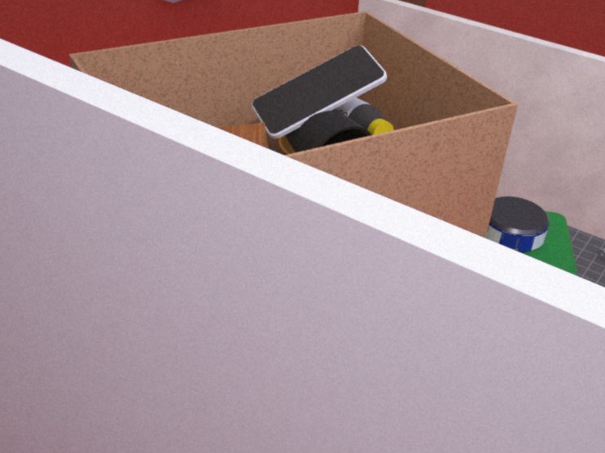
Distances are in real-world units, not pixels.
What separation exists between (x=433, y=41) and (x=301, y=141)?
62.0cm

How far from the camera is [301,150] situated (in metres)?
0.88

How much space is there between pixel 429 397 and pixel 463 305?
0.168 feet

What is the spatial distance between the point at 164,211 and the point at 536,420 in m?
0.18

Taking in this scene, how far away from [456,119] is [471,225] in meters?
0.16

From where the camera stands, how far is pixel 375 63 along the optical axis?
0.90 meters

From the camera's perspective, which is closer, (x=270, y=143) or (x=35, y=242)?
(x=35, y=242)

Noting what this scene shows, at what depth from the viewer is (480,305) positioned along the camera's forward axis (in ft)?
0.86

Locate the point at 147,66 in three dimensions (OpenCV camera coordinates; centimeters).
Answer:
(-18.5, -19.1, 90.2)

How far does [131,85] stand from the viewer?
2.969 feet

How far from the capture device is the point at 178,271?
1.187 ft

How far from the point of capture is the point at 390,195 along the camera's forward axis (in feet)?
2.59

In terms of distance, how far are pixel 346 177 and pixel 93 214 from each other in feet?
1.29

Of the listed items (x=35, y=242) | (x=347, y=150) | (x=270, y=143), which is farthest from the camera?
(x=270, y=143)

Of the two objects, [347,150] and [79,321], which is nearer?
[79,321]

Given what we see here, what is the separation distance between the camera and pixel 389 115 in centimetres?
102.4

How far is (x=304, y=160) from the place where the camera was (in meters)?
0.70

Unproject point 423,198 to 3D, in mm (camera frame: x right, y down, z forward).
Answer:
(131, -30, 818)

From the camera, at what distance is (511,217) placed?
0.96 meters

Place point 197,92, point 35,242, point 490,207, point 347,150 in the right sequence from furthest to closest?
point 197,92, point 490,207, point 347,150, point 35,242

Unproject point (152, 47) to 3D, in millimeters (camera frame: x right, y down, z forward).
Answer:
(-178, -211, 892)

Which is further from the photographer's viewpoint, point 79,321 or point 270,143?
point 270,143

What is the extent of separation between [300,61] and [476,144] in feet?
0.99
